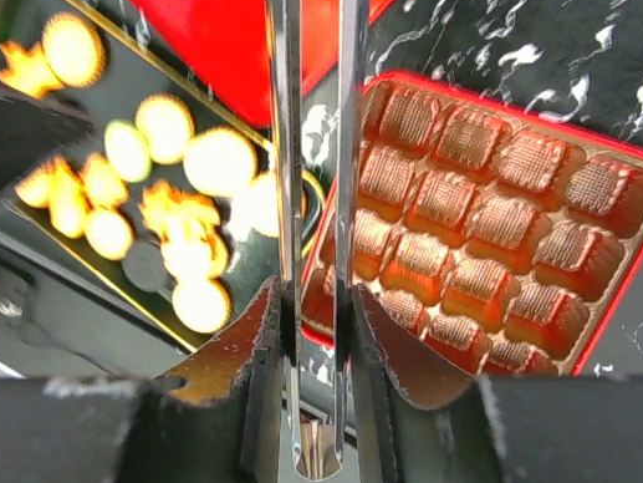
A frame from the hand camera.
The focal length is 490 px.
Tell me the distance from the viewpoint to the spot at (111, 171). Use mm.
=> About 393 mm.
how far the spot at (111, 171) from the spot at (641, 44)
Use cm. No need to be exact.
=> Looks like 39 cm.
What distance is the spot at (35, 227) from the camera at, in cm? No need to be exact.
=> That's 45 cm.
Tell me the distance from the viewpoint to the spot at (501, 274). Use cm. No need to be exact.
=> Close to 34 cm.
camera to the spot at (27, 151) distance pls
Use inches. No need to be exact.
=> Estimated at 9 in.
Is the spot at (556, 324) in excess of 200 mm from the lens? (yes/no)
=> Yes.
